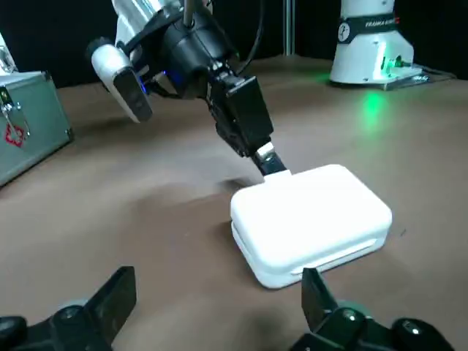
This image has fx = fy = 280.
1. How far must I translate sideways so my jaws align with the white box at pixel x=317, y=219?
Right 66 millimeters
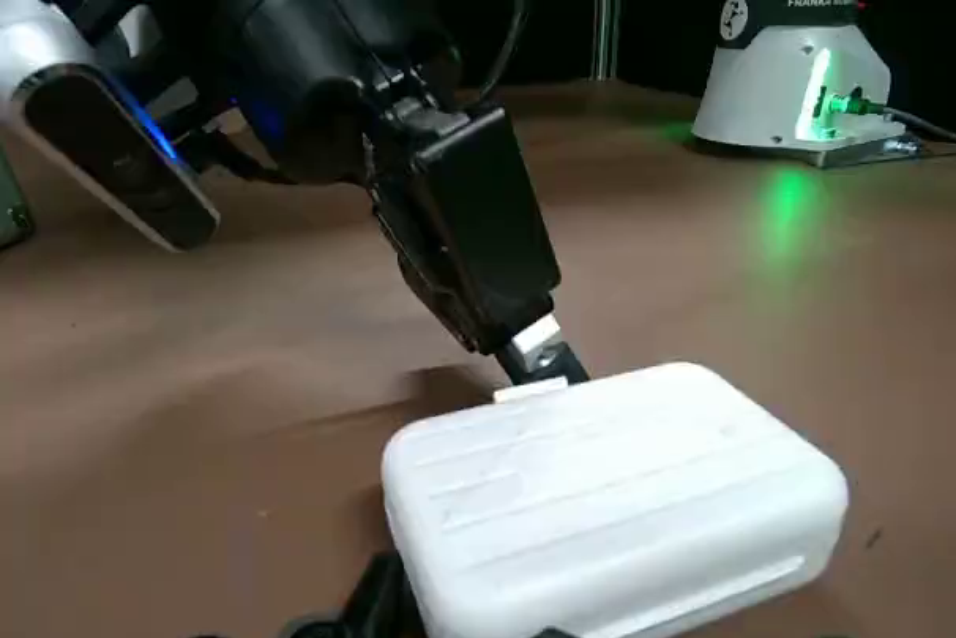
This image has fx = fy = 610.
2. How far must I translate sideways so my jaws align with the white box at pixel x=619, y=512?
Right 33 millimeters
